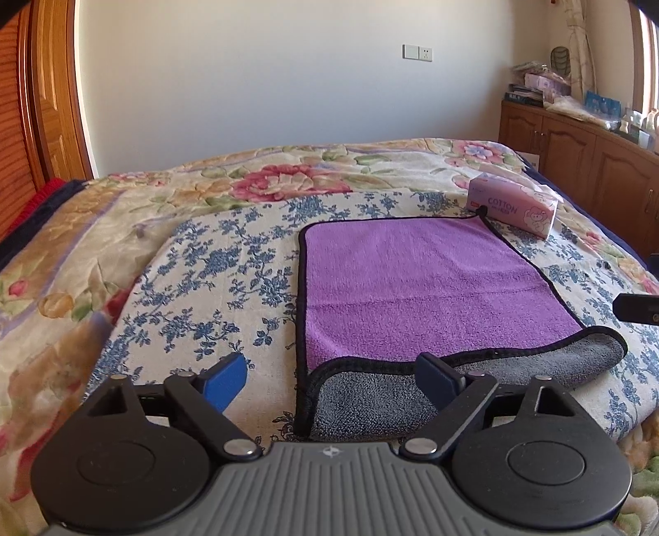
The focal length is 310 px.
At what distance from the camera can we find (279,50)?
1213 millimetres

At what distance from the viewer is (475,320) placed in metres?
0.26

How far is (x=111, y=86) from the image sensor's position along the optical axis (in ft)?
3.63

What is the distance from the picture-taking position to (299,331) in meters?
0.26

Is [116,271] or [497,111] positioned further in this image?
[497,111]

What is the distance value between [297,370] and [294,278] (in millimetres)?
130

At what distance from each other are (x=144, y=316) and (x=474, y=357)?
31.7 centimetres

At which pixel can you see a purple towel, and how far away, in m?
(420, 289), 0.303 m

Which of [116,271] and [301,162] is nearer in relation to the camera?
[116,271]

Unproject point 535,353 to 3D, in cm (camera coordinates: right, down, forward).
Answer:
(17.5, 5.8, 21.8)

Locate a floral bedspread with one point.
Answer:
(173, 231)

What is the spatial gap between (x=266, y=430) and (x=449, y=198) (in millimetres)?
501

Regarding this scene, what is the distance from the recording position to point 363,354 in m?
0.24

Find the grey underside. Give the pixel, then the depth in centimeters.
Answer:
(371,402), 18.1 centimeters

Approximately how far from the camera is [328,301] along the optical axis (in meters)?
0.29

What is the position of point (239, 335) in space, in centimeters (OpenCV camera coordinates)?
(-8.3, 4.4, 26.2)

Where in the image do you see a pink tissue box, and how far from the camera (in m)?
[513,210], 0.426 m

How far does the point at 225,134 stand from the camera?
144.4cm

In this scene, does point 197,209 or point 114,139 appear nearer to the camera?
point 197,209

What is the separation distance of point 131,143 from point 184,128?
35.7 cm

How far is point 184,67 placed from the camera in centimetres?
117.1
